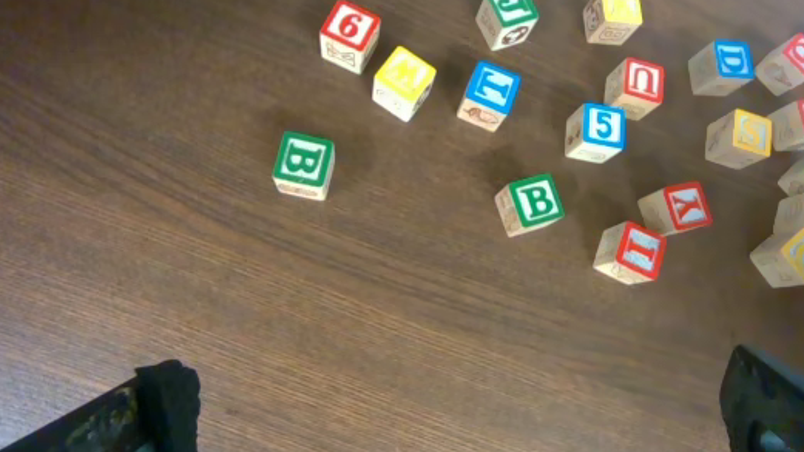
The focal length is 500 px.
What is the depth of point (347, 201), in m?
0.327
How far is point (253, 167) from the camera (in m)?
0.322
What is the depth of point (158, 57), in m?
0.328
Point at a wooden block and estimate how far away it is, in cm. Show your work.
Location: (741, 131)
Endpoints: (738, 110), (738, 168)
Span in pixels = 168 - 110 = 58 px
Actual span ~ 4.5 cm
Distance = focal length * actual span / span in pixels = 500 * 4.5 / 58 = 38.8 cm
